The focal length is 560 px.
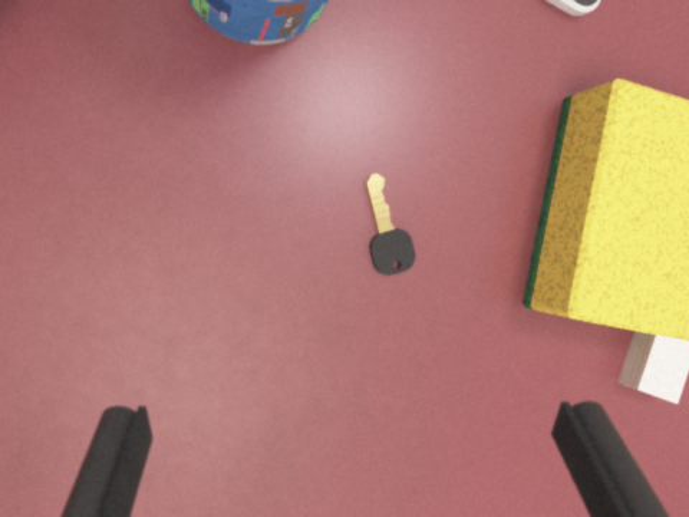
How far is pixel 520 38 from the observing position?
0.273 meters

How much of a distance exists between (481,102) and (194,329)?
16.8cm

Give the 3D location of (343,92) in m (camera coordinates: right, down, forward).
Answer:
(0.000, -0.074, 0.250)

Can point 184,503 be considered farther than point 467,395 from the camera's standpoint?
No

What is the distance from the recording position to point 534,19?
0.274 m

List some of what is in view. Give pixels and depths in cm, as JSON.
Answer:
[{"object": "block", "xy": [663, 355], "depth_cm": 28.7}, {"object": "key", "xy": [388, 236], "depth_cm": 25.5}, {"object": "sponge", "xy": [630, 210], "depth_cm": 25.0}]

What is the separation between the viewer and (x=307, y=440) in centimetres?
25.3

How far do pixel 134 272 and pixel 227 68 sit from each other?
0.095 meters

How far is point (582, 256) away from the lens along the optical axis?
0.807ft

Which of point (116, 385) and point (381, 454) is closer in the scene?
point (116, 385)

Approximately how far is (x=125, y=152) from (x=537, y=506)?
257 mm

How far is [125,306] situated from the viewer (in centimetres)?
22.9

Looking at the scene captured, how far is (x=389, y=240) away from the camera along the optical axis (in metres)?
0.256

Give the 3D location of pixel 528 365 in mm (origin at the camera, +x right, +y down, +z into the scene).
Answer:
(90, 53, 282)

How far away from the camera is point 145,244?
230 millimetres

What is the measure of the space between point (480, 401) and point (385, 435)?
5.0 cm

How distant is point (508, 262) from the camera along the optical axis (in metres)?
0.276
